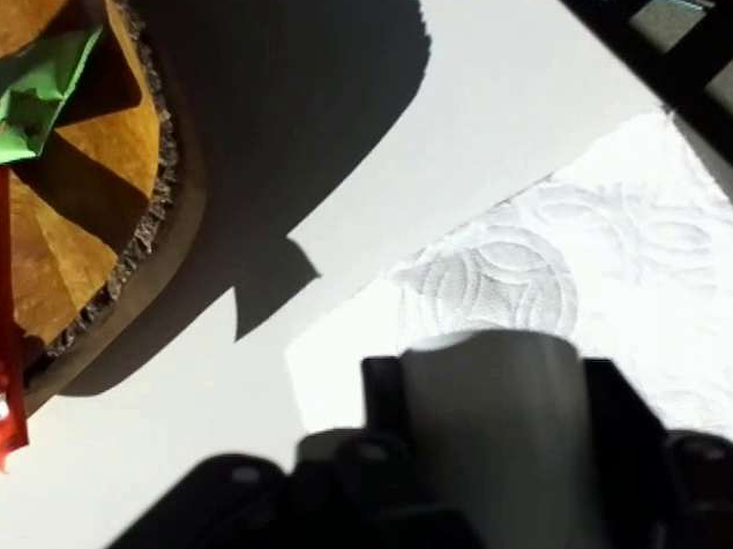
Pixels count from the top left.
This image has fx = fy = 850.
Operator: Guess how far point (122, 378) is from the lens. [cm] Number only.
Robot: 40.3
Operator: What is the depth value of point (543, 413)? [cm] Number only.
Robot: 15.2
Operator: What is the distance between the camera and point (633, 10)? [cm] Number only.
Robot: 128.0
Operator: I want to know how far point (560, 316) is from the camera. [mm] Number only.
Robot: 305
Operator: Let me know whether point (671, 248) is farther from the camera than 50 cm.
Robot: no
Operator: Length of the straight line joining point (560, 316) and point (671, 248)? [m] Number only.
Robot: 0.043
